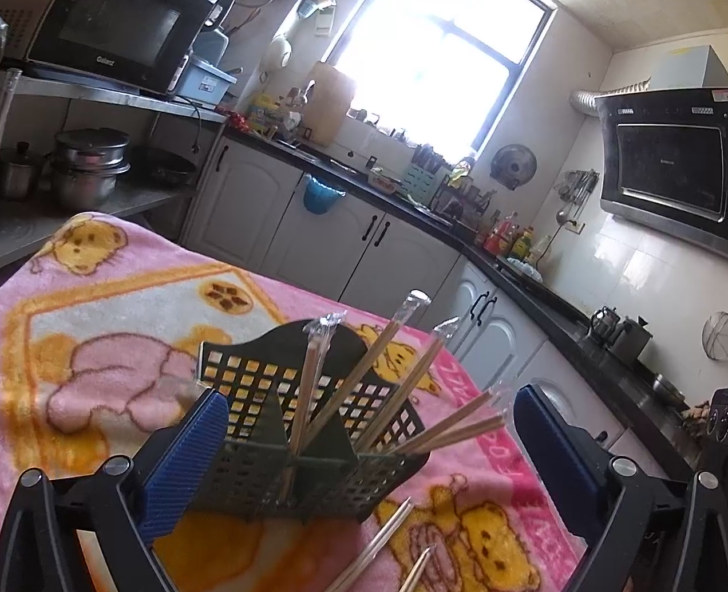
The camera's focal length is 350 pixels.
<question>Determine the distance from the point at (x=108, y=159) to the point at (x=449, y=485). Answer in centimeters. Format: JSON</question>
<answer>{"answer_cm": 100.9}</answer>
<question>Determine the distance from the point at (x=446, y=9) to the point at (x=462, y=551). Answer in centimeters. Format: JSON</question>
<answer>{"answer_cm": 263.2}</answer>
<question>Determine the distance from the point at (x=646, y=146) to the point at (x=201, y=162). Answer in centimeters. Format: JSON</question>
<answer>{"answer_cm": 193.9}</answer>
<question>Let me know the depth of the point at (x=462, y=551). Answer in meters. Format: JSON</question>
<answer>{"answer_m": 0.289}</answer>
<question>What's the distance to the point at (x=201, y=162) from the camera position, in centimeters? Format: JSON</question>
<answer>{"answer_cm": 137.8}</answer>
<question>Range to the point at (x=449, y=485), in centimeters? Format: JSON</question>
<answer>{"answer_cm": 36.2}</answer>
